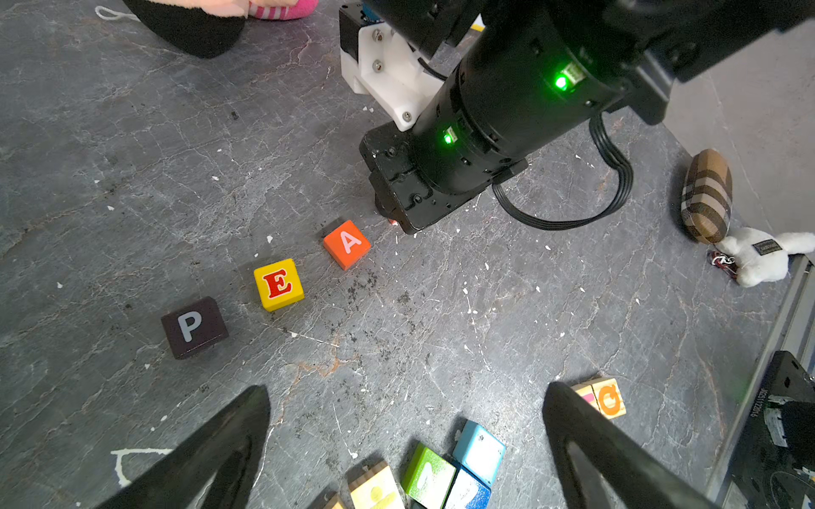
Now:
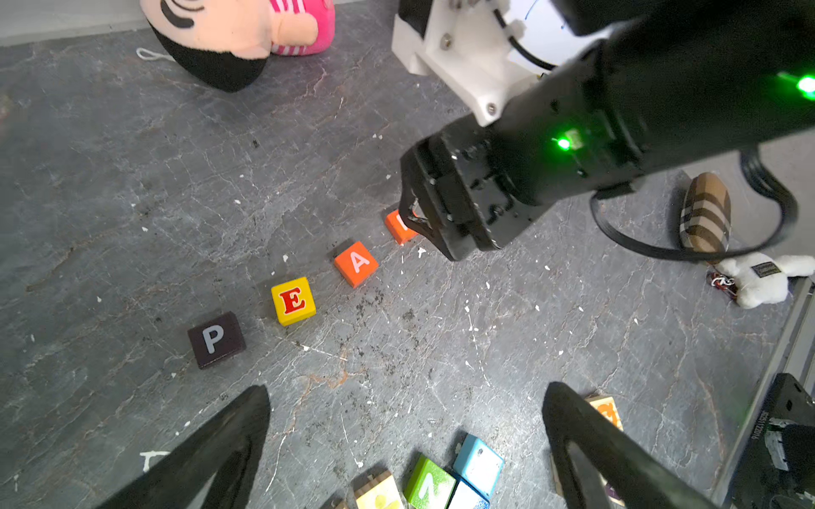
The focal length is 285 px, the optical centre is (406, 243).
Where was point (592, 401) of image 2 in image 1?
[595, 384]
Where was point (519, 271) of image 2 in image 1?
[519, 251]
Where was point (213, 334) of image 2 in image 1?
[190, 320]
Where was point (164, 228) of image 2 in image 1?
[133, 207]
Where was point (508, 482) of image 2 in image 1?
[510, 468]
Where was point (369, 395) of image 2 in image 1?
[362, 383]
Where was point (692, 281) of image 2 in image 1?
[692, 260]
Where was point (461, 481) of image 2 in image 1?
[461, 469]
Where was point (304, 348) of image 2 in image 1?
[292, 334]
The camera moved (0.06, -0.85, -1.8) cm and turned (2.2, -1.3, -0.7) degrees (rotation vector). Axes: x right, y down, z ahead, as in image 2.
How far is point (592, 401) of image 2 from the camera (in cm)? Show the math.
Same point in image 1: (595, 384)
Lens distortion: small, but non-square pixels can throw off triangulation
Depth by eye ≈ 27.5 cm
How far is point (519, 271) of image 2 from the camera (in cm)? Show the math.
Same point in image 1: (519, 251)
Lens distortion: small
With the camera's turn undone = (519, 251) rotated by (-2.2, 1.3, 0.7) degrees = (527, 264)
Parallax in x = 527 - 519 = 8 px, too small to triangulate
Depth by eye ≈ 32.2 cm
